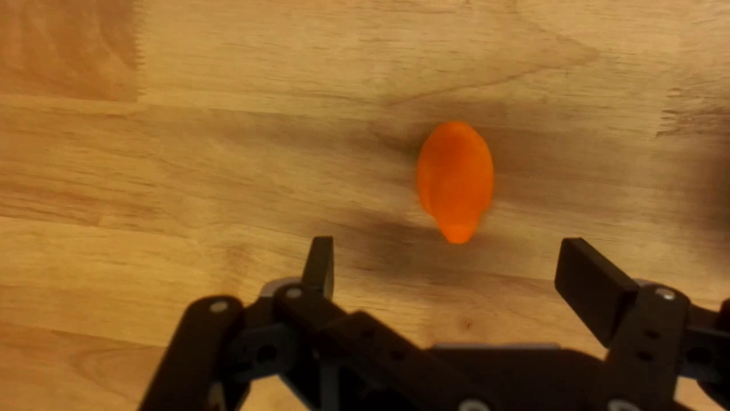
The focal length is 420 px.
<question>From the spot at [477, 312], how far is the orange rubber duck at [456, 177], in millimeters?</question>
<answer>They're about 91 mm apart.</answer>
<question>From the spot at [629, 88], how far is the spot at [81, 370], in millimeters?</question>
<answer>They're about 370 mm apart.</answer>
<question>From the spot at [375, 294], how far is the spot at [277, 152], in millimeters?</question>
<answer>They're about 96 mm apart.</answer>
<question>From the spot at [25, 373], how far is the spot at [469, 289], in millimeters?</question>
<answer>They're about 313 mm apart.</answer>
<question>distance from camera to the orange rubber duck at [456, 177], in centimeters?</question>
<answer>Close to 17.8 cm.</answer>
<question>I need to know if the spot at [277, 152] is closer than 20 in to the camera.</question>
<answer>Yes.</answer>
